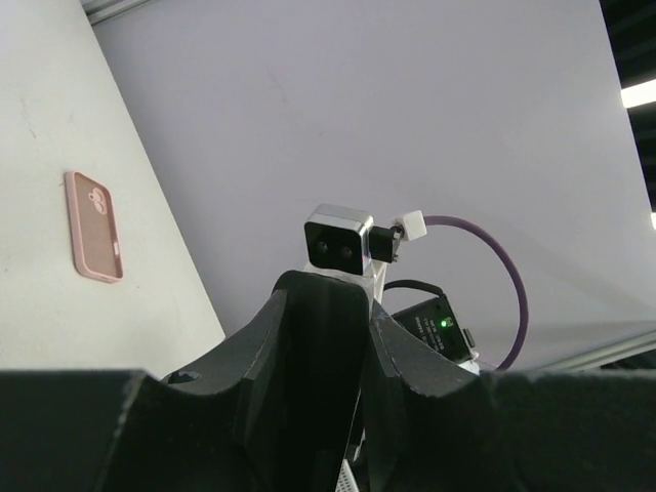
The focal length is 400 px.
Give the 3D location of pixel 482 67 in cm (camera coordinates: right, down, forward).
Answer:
(29.5, -36.0, 77.6)

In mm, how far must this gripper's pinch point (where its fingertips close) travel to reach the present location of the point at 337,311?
25

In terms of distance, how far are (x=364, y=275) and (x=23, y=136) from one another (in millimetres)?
463

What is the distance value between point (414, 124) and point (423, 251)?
0.854 ft

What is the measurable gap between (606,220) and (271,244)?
702mm

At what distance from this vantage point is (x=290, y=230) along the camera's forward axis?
85.2 centimetres

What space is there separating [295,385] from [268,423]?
1.56 inches

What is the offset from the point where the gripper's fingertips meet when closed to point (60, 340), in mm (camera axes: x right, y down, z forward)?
(-288, 78, 277)

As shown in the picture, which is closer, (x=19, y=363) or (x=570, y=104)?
(x=19, y=363)

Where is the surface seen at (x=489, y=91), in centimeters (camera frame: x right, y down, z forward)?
(31.2, -31.5, 78.4)

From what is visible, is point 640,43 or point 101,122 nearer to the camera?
point 101,122

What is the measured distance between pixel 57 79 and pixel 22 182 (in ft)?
0.730

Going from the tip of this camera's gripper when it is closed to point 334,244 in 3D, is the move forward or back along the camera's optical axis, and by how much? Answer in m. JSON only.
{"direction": "forward", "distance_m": 0.125}

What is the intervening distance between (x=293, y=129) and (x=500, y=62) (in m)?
0.425

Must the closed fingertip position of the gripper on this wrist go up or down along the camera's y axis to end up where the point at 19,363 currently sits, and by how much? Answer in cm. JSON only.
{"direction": "down", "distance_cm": 8.7}

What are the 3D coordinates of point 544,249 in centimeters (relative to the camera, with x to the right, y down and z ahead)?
(45.1, -0.5, 84.2)

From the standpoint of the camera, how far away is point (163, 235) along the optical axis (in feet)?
2.399

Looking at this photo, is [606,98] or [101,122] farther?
[606,98]

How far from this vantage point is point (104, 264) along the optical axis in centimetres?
53.1

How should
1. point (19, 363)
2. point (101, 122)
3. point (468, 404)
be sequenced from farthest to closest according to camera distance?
point (101, 122), point (19, 363), point (468, 404)

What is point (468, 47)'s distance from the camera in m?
0.771

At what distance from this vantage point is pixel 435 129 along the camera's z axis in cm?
80.2

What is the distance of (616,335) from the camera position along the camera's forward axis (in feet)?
2.865

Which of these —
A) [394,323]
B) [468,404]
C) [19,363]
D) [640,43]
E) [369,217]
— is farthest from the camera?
[640,43]

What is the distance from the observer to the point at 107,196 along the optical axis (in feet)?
1.929

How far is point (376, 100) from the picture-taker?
2.611 feet

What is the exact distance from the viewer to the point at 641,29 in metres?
1.956
